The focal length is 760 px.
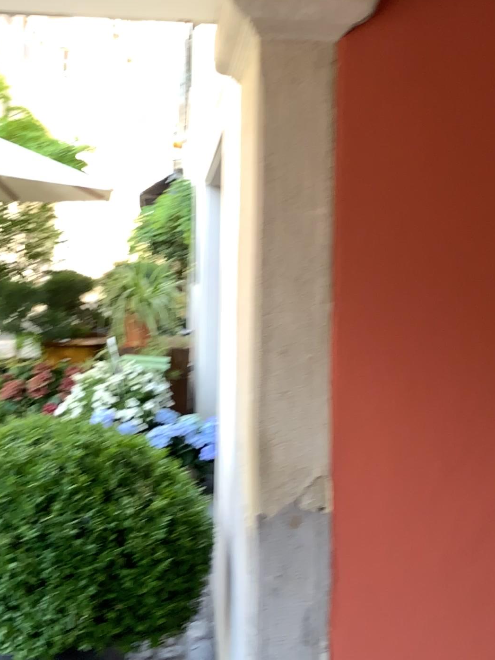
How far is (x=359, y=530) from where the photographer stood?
1831 mm

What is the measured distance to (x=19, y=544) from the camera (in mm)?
1924

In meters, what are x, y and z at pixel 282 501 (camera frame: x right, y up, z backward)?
(0.08, -0.40, -1.81)

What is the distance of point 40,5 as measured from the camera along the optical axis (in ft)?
6.04

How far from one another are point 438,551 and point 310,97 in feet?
3.65

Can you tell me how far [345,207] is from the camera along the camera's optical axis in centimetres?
178

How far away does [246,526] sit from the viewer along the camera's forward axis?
71.7 inches

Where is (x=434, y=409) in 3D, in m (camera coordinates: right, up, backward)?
(0.44, -0.19, -1.83)

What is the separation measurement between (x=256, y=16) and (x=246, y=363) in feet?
2.62

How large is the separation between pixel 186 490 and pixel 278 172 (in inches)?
39.4

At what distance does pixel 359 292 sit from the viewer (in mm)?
1793

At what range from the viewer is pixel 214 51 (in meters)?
2.07

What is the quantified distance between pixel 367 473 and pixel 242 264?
0.57m

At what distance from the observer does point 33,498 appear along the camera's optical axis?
2002 millimetres

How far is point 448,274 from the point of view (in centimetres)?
181

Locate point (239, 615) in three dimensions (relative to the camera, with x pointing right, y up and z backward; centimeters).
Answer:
(-2, -68, -186)

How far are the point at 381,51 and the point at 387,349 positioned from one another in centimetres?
70
